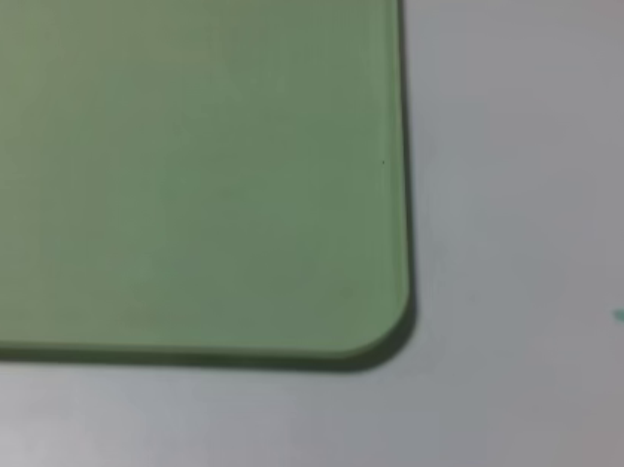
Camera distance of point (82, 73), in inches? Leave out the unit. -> 18.6
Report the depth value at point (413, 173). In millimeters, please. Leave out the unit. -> 448
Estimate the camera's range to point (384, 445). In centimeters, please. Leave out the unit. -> 37.1
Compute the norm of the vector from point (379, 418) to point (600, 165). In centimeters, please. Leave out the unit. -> 17.8
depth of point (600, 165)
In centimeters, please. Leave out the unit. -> 45.5
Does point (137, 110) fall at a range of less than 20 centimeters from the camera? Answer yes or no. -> No
